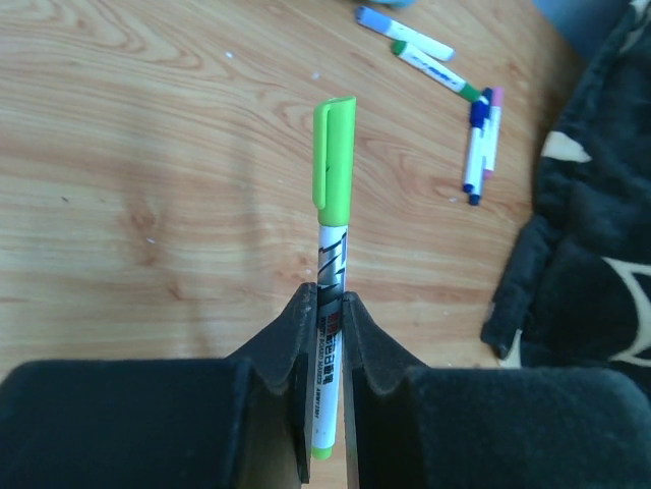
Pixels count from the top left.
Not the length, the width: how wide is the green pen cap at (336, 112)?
1.2 centimetres.
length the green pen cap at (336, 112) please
3.9 centimetres.
